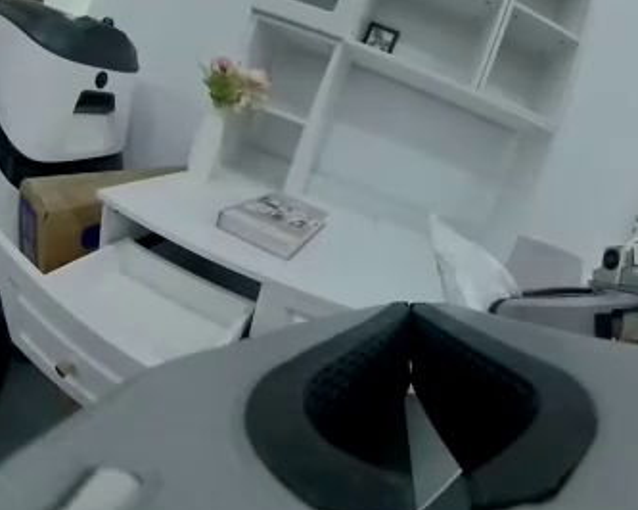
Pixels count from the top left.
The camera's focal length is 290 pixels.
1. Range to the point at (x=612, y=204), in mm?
884 mm
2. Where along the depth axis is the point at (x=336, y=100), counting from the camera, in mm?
927 mm
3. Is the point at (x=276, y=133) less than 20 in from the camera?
no
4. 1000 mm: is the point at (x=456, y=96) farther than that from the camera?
no
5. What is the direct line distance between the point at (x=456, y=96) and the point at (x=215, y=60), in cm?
73 cm
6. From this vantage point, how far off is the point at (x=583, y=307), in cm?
13 cm
